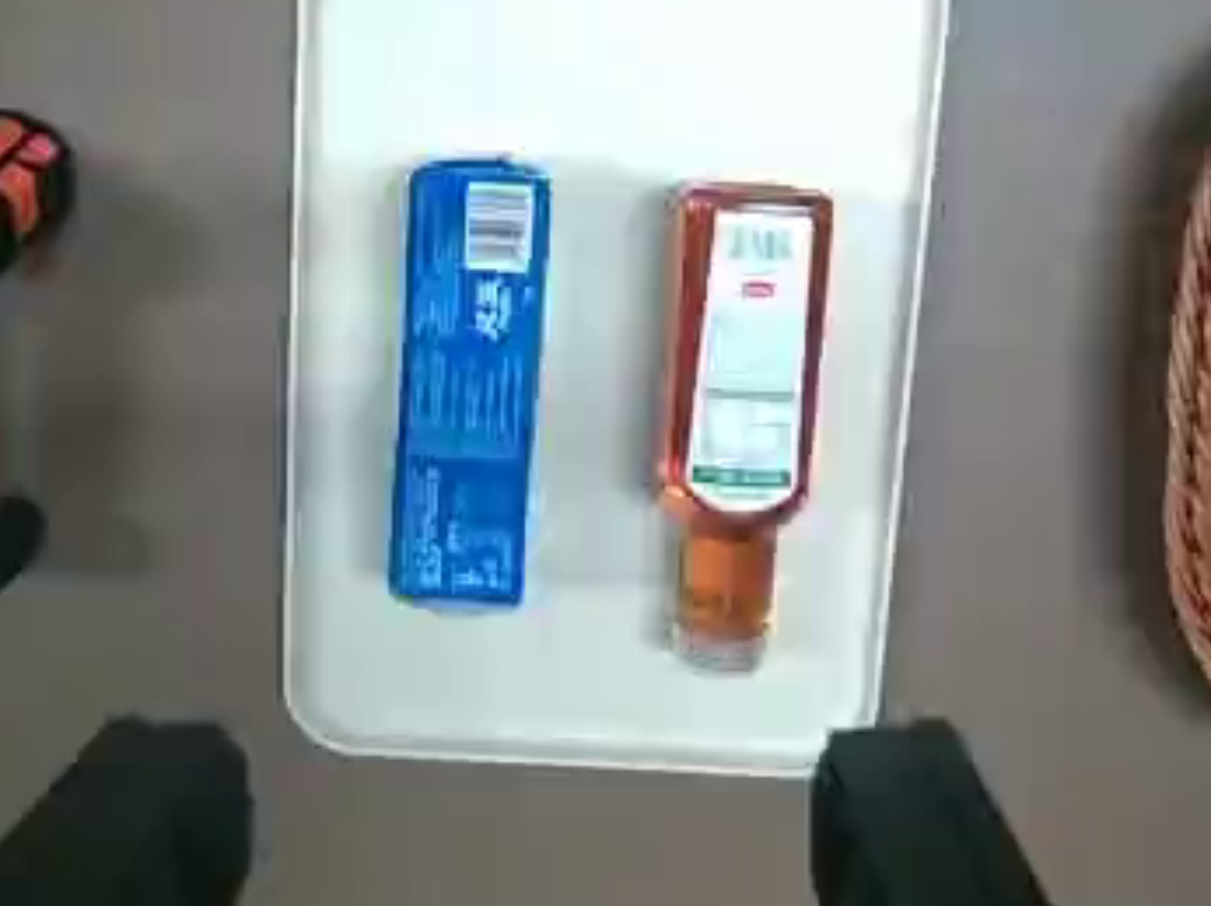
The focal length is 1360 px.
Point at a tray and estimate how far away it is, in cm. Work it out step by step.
Location: (624, 683)
Opposite edges: (287, 313), (916, 350)
Apparent span = √((916 - 287)² + (350 - 313)²) = 630 px
Real span ≈ 27.0 cm
Distance = focal length · real span / apparent span = 1360 · 27.0 / 630 = 58.3 cm
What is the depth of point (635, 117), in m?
0.567
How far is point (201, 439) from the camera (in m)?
0.591
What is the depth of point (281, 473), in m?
0.594
